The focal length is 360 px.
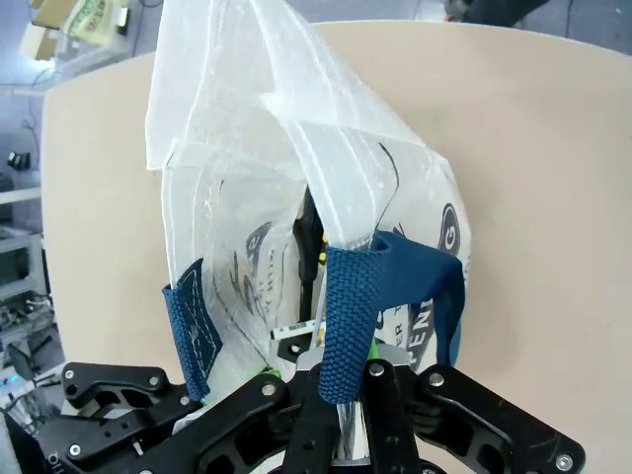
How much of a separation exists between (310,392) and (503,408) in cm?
5.4

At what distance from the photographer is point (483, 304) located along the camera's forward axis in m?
0.342

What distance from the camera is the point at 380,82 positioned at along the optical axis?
1.164 feet

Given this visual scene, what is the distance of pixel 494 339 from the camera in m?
0.340

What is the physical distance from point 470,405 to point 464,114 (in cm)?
32.4

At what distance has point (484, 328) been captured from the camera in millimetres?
343

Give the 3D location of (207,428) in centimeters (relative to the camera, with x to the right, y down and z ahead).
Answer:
(-2.6, 4.6, 8.2)

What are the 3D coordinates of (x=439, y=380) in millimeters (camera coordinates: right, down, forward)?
(38, 39, 96)

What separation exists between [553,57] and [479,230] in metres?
0.212

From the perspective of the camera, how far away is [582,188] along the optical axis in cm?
29.1

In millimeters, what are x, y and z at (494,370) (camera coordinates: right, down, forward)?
(200, 134, 342)

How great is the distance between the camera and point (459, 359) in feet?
1.166

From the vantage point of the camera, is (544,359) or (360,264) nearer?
(360,264)

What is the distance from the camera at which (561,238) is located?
30.6 cm

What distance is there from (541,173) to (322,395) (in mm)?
335

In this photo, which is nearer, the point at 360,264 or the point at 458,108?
the point at 360,264

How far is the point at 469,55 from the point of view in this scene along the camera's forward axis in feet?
1.036

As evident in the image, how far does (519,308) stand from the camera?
0.328 meters

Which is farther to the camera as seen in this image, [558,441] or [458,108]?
[458,108]

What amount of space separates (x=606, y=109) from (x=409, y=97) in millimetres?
226

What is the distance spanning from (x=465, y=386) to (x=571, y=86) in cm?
36.3
